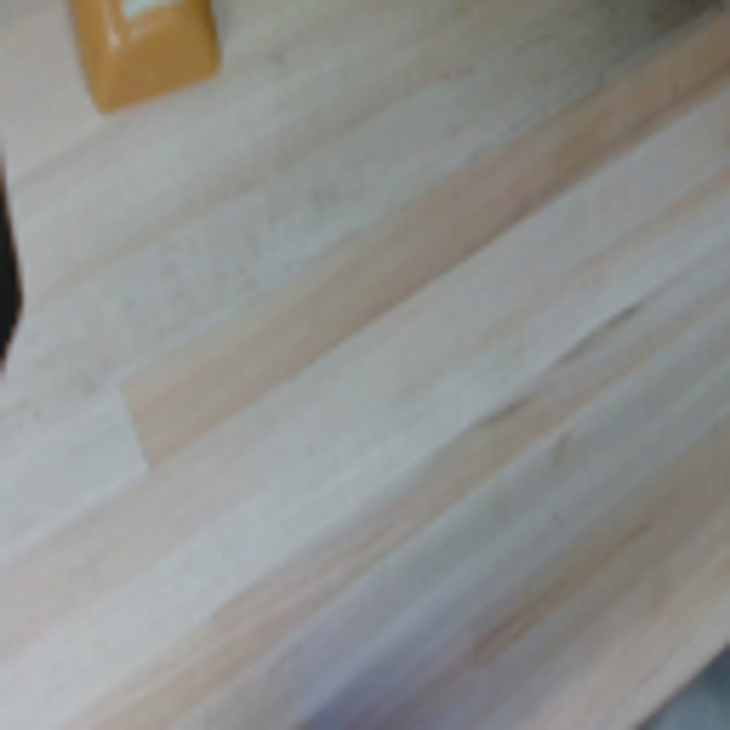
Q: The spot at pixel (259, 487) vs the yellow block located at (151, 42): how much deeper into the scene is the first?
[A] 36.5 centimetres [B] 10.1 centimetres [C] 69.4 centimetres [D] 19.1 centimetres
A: [B]
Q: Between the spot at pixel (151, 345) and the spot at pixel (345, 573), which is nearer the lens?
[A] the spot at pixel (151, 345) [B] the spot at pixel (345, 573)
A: [A]
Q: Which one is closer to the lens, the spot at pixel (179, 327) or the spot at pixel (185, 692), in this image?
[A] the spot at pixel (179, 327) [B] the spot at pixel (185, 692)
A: [A]
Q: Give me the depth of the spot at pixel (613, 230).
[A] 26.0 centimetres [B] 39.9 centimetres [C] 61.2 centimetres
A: [B]
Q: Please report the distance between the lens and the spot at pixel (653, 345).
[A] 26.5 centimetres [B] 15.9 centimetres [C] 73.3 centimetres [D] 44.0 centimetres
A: [D]
